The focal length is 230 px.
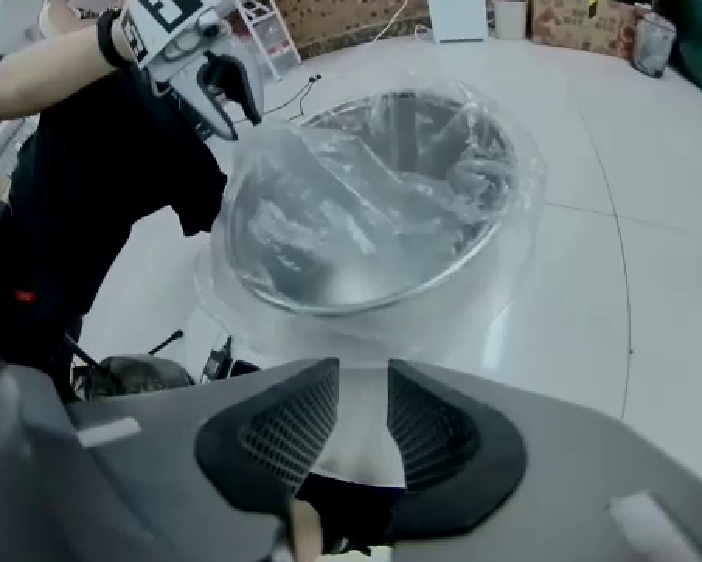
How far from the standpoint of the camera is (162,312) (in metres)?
0.652

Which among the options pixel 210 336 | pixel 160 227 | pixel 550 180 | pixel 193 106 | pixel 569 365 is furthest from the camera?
pixel 160 227

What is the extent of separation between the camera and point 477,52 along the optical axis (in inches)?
27.88

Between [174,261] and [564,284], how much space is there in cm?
107.6

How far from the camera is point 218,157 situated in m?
1.035

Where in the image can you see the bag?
(320,207)

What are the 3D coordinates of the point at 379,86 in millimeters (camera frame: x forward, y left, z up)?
(801, -116, 838)

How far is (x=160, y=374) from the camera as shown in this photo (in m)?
0.413

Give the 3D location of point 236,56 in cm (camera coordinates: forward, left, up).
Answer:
(18.4, 13.9, 25.3)

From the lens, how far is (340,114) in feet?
0.763

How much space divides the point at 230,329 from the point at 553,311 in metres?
0.649

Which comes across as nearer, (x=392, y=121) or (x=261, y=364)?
(x=392, y=121)

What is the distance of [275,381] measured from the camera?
0.088m

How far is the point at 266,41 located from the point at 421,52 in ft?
4.218

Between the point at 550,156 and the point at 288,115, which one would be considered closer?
the point at 550,156

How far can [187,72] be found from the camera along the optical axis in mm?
164

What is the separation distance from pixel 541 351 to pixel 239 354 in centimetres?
57.8

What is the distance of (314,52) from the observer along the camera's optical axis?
1.427 m
